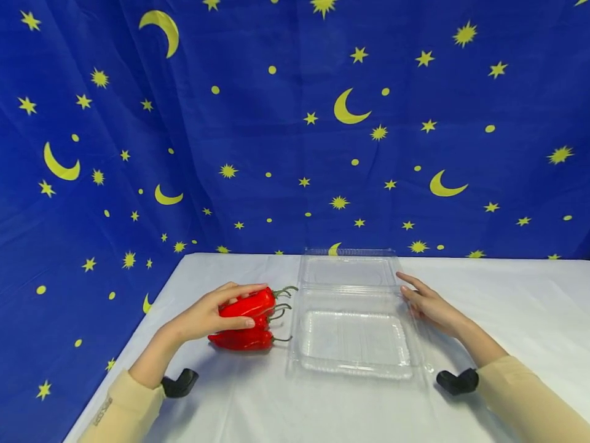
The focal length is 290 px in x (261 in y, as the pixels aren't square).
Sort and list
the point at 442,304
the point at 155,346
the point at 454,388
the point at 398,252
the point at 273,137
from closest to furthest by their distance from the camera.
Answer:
the point at 155,346 → the point at 454,388 → the point at 442,304 → the point at 273,137 → the point at 398,252

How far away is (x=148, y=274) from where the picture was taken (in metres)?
0.635

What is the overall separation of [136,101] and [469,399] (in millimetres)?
810

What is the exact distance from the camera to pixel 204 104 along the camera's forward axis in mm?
548

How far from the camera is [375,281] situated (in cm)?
69.0

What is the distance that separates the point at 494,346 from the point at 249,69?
0.626 meters

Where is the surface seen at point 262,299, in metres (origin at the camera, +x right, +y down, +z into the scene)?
(-0.050, 0.130, 0.433)

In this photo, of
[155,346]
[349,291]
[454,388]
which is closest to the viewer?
[155,346]

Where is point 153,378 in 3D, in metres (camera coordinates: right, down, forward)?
(-0.182, 0.225, 0.358)

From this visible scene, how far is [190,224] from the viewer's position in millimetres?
774

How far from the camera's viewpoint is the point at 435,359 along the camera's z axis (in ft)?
1.730

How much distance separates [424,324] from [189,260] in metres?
0.598

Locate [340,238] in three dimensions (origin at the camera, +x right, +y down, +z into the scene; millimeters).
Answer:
(112, 48, 751)

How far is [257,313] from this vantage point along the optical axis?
0.429 m

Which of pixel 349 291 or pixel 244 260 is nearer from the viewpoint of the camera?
pixel 349 291

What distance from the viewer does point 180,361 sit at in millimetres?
535

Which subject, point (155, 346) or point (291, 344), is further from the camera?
point (291, 344)

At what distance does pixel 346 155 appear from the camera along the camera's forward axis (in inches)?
24.52

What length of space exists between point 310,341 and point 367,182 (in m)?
0.390

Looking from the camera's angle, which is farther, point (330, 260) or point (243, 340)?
point (330, 260)

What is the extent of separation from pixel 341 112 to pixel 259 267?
0.449 meters

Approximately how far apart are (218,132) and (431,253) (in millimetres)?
587

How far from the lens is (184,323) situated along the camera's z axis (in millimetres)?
397
